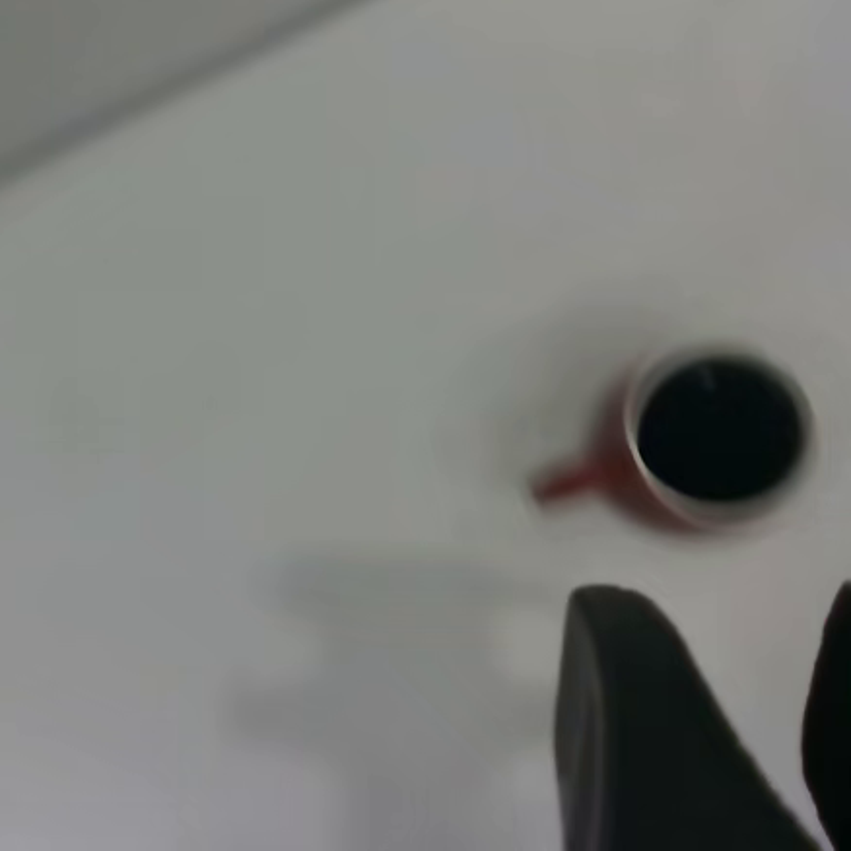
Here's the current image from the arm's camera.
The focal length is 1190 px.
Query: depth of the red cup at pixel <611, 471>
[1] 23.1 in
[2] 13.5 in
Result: 1
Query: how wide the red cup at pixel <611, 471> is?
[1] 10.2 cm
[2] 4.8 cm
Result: 1
